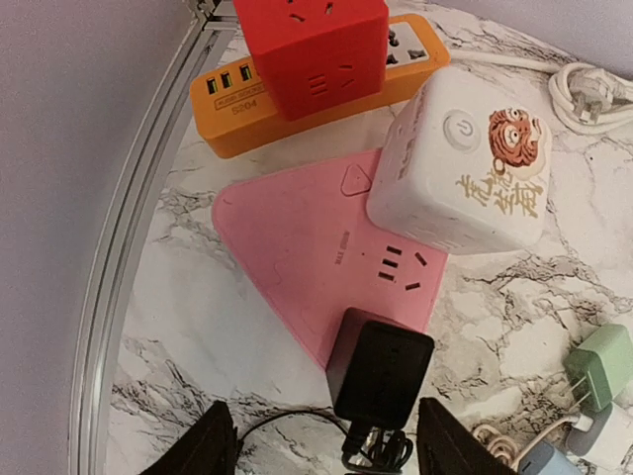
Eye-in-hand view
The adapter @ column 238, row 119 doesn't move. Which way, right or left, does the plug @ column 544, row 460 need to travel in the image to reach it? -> left
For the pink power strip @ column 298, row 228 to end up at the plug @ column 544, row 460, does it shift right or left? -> right
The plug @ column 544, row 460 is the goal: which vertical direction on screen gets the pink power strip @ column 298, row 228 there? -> down
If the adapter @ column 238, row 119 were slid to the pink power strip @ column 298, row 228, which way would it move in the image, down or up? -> down
